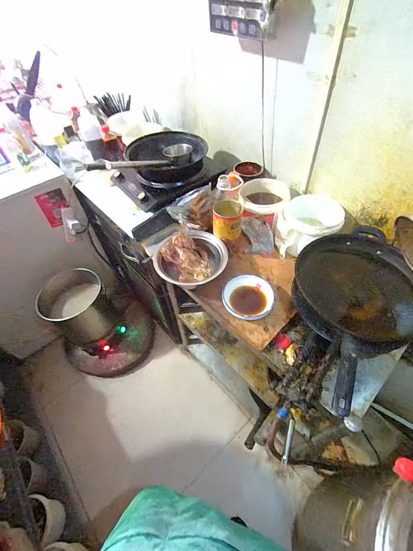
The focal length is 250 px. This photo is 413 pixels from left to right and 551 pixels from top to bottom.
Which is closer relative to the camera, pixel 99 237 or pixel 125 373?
pixel 99 237

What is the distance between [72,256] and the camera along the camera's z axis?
1.40 metres

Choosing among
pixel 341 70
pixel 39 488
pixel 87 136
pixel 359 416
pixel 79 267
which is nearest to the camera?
pixel 359 416

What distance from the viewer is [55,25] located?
1572 mm

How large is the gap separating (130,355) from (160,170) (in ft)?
3.61

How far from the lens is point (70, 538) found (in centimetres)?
105.2

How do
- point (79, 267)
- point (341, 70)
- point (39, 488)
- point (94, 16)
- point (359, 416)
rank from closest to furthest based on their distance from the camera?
point (359, 416) < point (341, 70) < point (39, 488) < point (79, 267) < point (94, 16)

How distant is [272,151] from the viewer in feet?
3.23

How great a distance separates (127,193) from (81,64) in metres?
1.38

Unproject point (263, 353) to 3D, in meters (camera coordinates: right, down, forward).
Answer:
(0.169, 0.229, 0.749)

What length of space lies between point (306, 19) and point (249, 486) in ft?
5.74

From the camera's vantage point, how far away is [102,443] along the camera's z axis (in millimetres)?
1330

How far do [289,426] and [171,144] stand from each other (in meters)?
1.16

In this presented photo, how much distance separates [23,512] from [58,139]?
1.54m

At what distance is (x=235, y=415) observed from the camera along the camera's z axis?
1355 millimetres

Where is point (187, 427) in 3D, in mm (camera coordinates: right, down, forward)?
(-101, 817, 1368)

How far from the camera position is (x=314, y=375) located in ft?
2.23

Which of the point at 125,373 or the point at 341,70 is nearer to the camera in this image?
the point at 341,70

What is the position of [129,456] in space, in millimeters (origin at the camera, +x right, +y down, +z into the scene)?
(-394, 926, 1296)

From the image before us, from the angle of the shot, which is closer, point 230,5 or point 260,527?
point 230,5

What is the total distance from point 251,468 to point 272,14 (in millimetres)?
1700

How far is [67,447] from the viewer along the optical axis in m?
1.28

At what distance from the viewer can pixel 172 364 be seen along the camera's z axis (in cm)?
158.1
